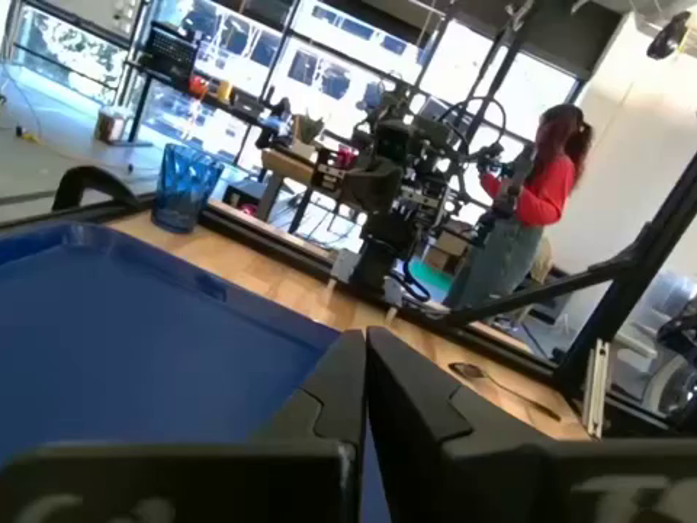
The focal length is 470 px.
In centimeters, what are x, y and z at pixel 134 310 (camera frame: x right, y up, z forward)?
(-21.1, -4.8, 45.0)

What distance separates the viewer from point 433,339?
0.764m

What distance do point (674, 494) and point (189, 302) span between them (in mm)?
517

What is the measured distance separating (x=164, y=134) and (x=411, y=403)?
467.5 cm

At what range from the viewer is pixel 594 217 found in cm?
381.6

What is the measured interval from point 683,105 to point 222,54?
373.1 cm

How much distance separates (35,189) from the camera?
107.81 inches

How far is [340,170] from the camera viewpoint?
625 mm

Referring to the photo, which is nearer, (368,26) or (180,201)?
(180,201)

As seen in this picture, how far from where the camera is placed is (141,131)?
429.2cm

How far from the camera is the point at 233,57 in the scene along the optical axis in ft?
13.972

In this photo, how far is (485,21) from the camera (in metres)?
3.999

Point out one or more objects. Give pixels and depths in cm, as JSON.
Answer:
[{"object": "tray", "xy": [98, 342], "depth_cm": 38.2}, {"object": "table", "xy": [417, 331], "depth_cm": 75.8}]

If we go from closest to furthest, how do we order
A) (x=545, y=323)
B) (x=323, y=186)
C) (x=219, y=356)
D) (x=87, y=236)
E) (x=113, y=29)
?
(x=219, y=356)
(x=87, y=236)
(x=323, y=186)
(x=545, y=323)
(x=113, y=29)

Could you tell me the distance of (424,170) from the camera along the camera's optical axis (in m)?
0.640

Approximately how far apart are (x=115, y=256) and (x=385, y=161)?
1.140 ft

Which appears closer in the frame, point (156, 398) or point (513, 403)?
point (156, 398)

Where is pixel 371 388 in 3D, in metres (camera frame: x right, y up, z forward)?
(0.004, -0.024, 0.090)
